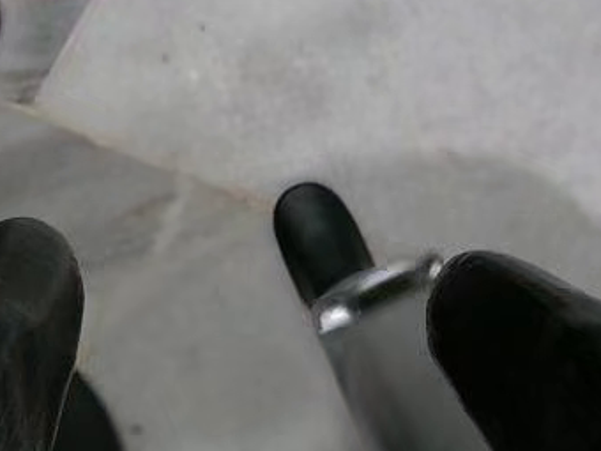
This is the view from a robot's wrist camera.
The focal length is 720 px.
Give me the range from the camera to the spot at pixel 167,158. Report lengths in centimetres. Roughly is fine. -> Roughly 62 cm
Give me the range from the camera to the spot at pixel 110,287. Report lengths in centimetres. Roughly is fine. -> Roughly 62 cm
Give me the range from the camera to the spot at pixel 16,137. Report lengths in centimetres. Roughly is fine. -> Roughly 62 cm
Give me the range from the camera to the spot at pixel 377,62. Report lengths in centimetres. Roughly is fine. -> Roughly 63 cm
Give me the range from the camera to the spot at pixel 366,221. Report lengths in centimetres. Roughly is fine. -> Roughly 63 cm
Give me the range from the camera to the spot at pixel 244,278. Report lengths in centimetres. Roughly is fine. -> Roughly 63 cm
